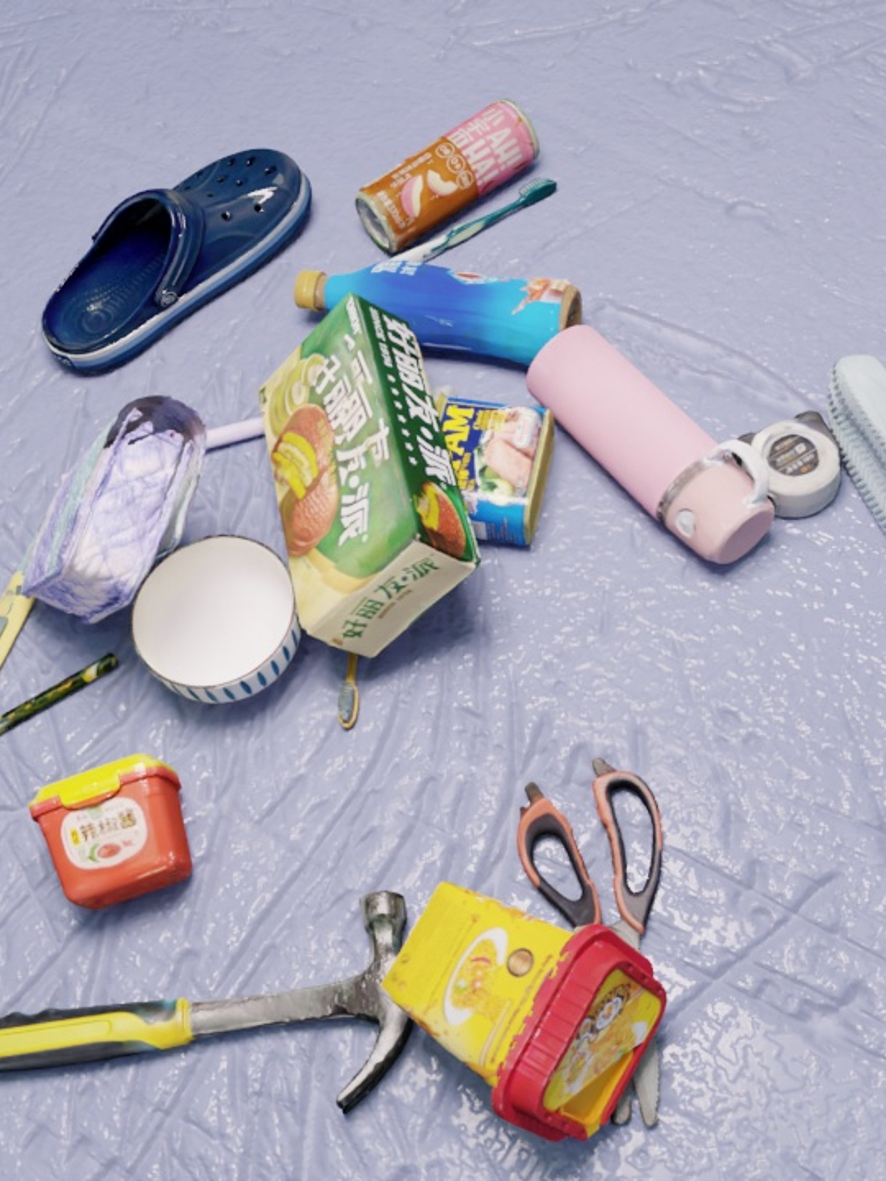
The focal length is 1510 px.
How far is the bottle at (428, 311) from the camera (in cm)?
113.6
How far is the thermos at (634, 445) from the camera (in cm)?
103.5
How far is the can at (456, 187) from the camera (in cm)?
120.2
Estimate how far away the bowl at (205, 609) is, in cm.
103.5
